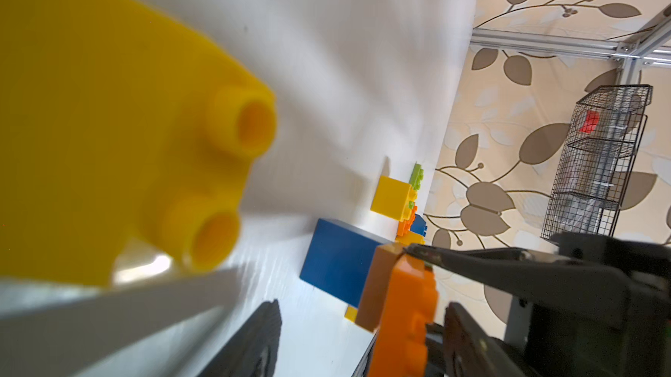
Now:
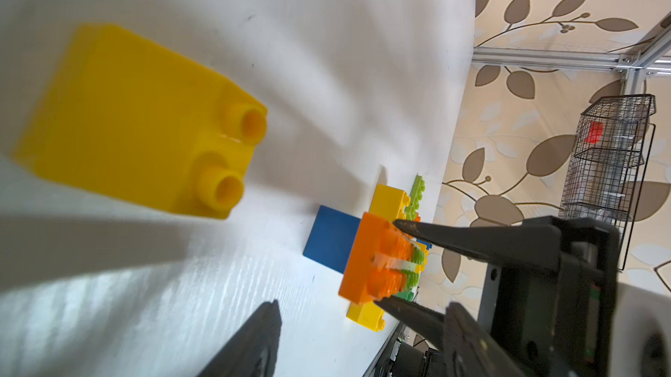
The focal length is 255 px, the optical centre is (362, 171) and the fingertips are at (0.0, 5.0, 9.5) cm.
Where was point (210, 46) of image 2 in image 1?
out of view
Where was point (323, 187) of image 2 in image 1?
[322, 191]
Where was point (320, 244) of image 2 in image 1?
[319, 272]
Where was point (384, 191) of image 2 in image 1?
[388, 185]
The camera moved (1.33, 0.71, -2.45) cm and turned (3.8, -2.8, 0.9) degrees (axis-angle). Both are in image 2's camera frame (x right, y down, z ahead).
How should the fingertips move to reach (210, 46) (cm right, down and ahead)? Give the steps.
Match in image 1: out of view, so can't triangulate
Depth ≈ 8.2 cm
Right of the camera ≈ -4.9 cm
Down from the camera ≈ -3.7 cm
Offset = (right, down, depth) − fingertips = (-4.9, -3.7, 8.2) − (0.0, 5.0, 9.5) = (-4.9, -8.7, -1.3) cm
If I closed now, would that point be between the fingertips? no
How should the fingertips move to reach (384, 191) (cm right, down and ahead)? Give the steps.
Match in image 1: (388, 185)
Lens distortion: small
Without the rotation = (388, 185) rotated by (-3.8, 2.8, -0.9) degrees = (401, 202)
Shift in x = 401 − 384 = 17 px
Pixels from centre = 401 − 362 = 39 px
Depth = (focal length × move right − pixels from centre × move ahead) / shift = (255 × 1.33 − 39 × (-2.45)) / 17 = (339.15 − (-95.55)) / 17 = 434.7 / 17 = 25.6 cm
Right of the camera = (x − centre x) × depth / focal length = (384 − 362) × 25.6 / 255 = 2.2 cm
Down from the camera = (y − centre y) × depth / focal length = (191 − 171) × 25.6 / 255 = 2.0 cm
Offset = (right, down, depth) − fingertips = (2.2, 2.0, 25.6) − (0.0, 5.0, 9.5) = (2.2, -3.0, 16.1) cm
If I closed now, would that point be between the fingertips? no
